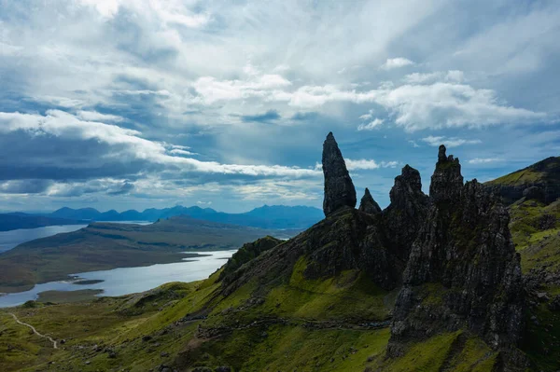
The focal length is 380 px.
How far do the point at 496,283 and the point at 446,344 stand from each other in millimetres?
14525

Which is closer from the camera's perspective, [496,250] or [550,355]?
[550,355]

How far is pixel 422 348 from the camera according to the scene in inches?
2810

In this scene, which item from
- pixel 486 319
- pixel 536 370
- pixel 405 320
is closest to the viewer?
pixel 536 370

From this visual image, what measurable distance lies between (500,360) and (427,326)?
17408 millimetres

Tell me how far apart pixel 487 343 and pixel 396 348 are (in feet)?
59.0

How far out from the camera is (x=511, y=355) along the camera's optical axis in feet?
191

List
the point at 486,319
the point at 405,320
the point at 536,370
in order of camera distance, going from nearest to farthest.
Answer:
1. the point at 536,370
2. the point at 486,319
3. the point at 405,320

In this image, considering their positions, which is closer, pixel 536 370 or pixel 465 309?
pixel 536 370

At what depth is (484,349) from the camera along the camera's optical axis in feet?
205

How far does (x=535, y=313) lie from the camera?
223 feet

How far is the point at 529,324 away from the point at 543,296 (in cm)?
1232

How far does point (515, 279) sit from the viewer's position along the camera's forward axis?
65.2 m

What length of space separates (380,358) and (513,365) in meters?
27.0

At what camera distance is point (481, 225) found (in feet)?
260

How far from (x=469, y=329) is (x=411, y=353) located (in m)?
11.7

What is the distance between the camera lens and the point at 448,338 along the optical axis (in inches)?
2709

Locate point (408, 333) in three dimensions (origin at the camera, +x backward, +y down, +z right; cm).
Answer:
(-7669, 3011, 2620)

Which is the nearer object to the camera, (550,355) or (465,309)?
(550,355)

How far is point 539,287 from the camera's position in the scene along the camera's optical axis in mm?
79312

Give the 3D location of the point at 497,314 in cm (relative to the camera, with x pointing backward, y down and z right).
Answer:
(-6362, 2182, 3692)

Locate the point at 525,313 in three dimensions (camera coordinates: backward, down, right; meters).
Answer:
(-64.88, 22.09, 42.48)

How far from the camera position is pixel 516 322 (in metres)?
61.2
